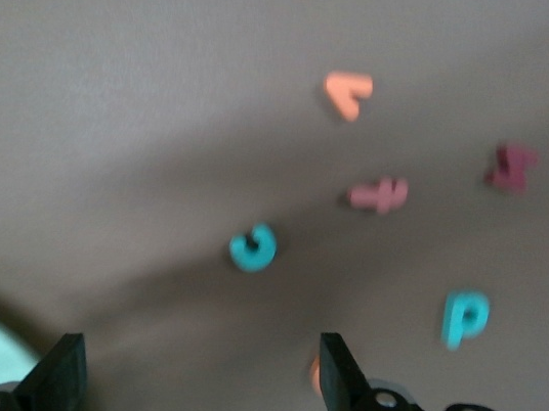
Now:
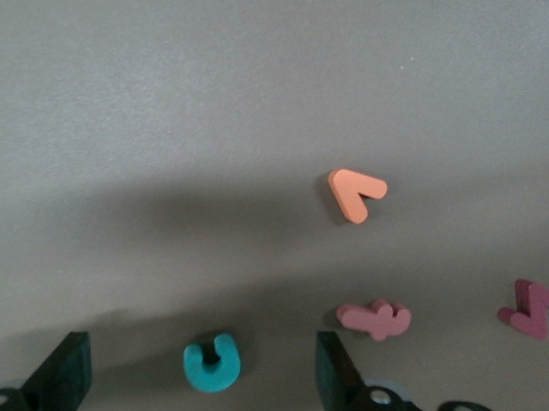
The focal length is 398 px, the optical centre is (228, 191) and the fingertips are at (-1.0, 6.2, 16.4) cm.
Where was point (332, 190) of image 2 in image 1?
[327, 96]
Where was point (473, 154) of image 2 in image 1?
[445, 46]
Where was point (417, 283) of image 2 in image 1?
[410, 162]
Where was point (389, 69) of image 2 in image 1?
out of view
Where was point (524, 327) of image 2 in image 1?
[505, 187]
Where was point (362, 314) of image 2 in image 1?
[367, 191]
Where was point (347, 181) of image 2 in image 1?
[338, 86]
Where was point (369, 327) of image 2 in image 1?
[374, 202]
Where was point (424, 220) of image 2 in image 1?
[409, 108]
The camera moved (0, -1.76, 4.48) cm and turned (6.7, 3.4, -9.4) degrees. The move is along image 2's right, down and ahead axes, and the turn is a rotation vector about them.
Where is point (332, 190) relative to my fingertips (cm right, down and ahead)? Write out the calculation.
Match in image 1: (327, 96)
Lens distortion: small
Without the rotation = (327, 96) rotated by (-6.7, -3.4, 9.4) degrees = (311, 160)
Shift in y = 160 - 190 = -30 px
Pixels from centre = 160 - 191 = -31 px
Depth = (focal length * move down - pixels from centre * move ahead) / shift = (398 * (-1.76) - (-31) * 4.48) / (-30) = (-700.48 - (-138.88)) / (-30) = -561.6 / (-30) = 18.7 cm
Right of the camera = (x - centre x) * depth / focal length = (332 - 228) * 18.7 / 398 = 4.9 cm
Down from the camera = (y - centre y) * depth / focal length = (190 - 191) * 18.7 / 398 = 0.0 cm
Offset = (right, down, depth) - fingertips = (4.9, 0.0, 18.7) - (-1.0, 6.2, 16.4) = (5.9, -6.2, 2.3) cm
Would closing now pinch that exact spot? no
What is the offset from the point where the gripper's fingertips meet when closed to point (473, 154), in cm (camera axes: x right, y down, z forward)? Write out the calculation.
Match in image 1: (445, 46)
Lens distortion: small
Without the rotation = (445, 46) rotated by (-6.7, -3.4, 9.4) degrees = (425, 133)
Shift in x = 425 - 473 = -48 px
Pixels from centre = 425 - 228 = 197 px
Depth = (focal length * move right - pixels from centre * move ahead) / shift = (398 * 0 - 197 * 4.48) / (-48) = (0 - 882.56) / (-48) = -882.56 / (-48) = 18.4 cm
Right of the camera ~ 11.5 cm
Down from the camera ~ -1.7 cm
Offset = (right, down, depth) - fingertips = (11.5, -1.7, 18.4) - (-1.0, 6.2, 16.4) = (12.5, -7.9, 2.0) cm
Would closing now pinch that exact spot? no
